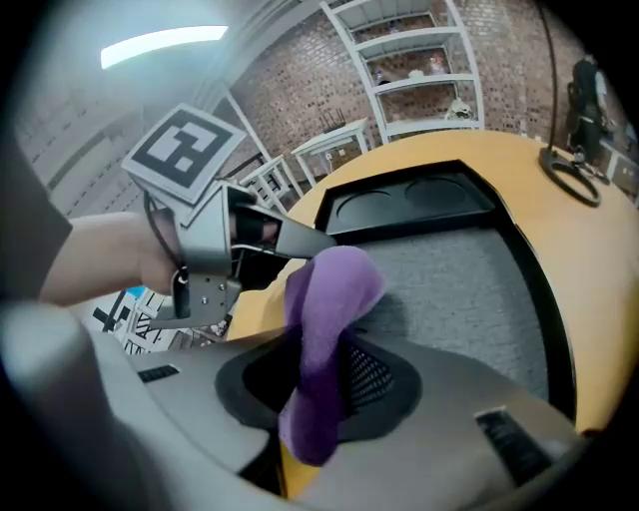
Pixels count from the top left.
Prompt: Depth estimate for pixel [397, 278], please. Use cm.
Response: ~13.1 centimeters

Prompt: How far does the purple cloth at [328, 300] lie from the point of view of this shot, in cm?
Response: ~8.7 centimeters

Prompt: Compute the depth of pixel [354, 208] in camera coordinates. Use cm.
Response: ~21.4 centimeters

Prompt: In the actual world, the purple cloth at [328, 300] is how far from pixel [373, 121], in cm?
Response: ~232.0 centimeters

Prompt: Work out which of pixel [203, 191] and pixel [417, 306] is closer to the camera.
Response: pixel [203, 191]

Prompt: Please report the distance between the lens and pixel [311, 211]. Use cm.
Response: ~30.1 centimeters

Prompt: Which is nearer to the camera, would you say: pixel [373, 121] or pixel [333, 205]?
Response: pixel [333, 205]

